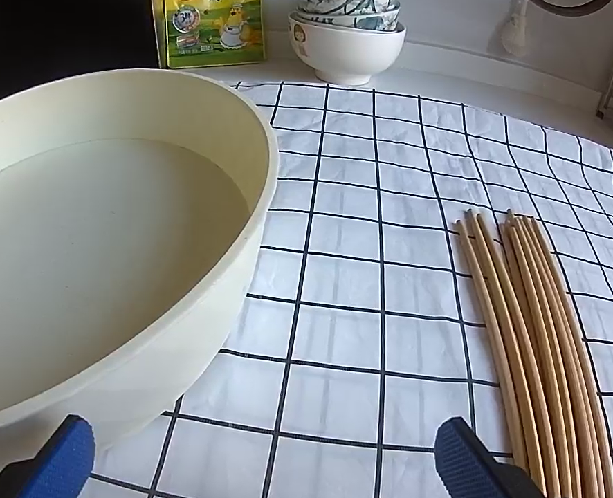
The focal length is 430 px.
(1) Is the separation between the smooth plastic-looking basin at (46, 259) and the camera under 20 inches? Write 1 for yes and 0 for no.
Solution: 1
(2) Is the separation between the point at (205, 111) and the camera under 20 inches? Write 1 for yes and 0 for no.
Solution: 1
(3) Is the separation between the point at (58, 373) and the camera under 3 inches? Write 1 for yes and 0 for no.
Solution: 0
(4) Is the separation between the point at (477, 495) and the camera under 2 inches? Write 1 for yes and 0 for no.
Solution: 0
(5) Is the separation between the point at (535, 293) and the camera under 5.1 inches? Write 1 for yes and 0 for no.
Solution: 0
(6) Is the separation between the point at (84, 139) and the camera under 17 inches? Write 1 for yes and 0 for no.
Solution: 1
